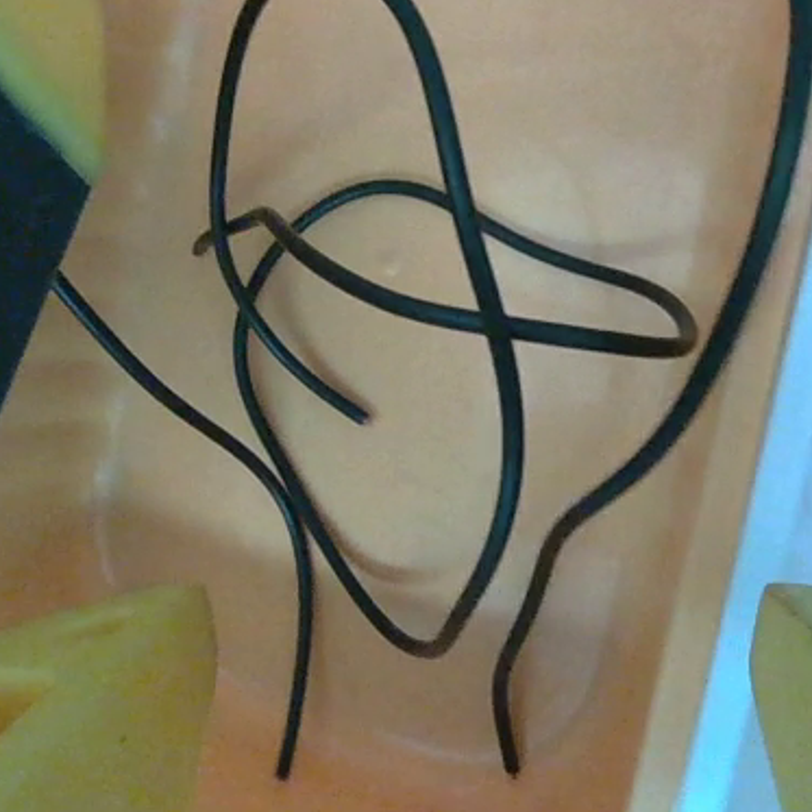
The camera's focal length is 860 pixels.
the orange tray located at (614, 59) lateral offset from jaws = 0.03 m right
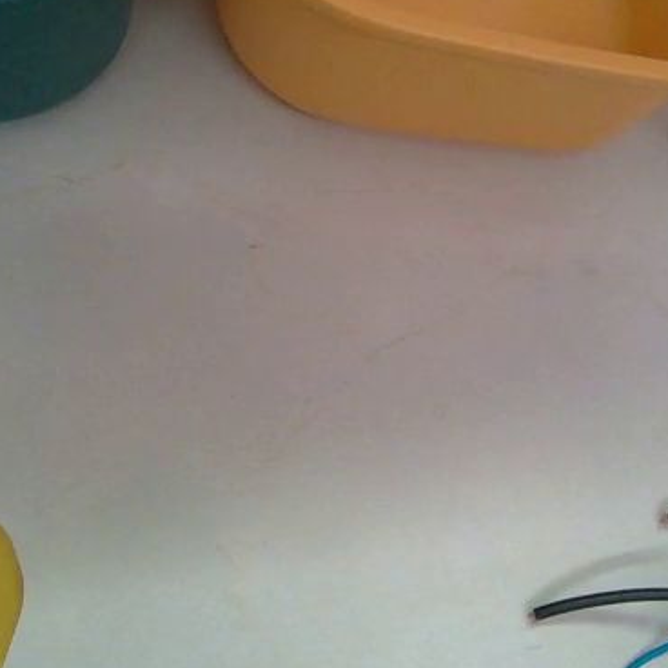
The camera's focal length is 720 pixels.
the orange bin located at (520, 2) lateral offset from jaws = 0.05 m right
